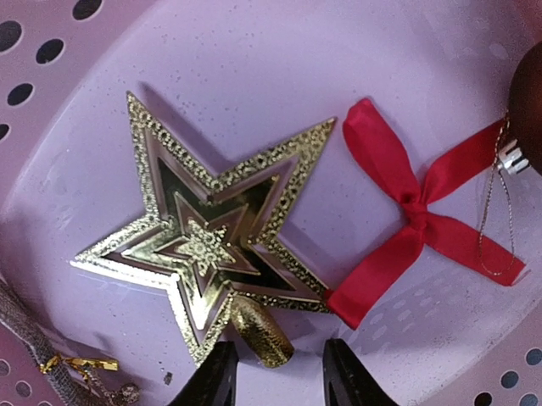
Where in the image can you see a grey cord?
[34, 342]

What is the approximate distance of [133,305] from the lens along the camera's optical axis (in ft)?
0.292

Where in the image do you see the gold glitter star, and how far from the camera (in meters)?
(213, 245), 0.083 meters

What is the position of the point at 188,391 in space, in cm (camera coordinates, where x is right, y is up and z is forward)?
(-2.1, -4.9, 6.1)

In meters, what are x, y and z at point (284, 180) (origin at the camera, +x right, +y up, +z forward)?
(0.004, 0.006, 0.079)

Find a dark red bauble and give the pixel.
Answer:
(530,101)

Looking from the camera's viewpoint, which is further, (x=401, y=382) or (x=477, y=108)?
(x=401, y=382)

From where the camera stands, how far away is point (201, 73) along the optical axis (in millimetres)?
72

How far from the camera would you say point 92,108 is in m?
0.073

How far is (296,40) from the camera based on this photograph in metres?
0.070

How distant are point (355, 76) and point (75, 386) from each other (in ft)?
0.522

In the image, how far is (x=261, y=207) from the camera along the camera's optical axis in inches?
3.18

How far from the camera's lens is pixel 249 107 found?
7.4 centimetres

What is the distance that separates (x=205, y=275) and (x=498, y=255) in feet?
0.342

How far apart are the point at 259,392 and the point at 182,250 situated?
6.5 centimetres

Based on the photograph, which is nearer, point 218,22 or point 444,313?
point 218,22

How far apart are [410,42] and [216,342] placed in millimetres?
114

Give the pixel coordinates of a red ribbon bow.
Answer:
[416, 219]

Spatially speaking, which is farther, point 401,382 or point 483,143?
point 401,382

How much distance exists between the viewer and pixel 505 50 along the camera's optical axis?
0.219 ft

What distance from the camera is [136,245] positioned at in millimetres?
83
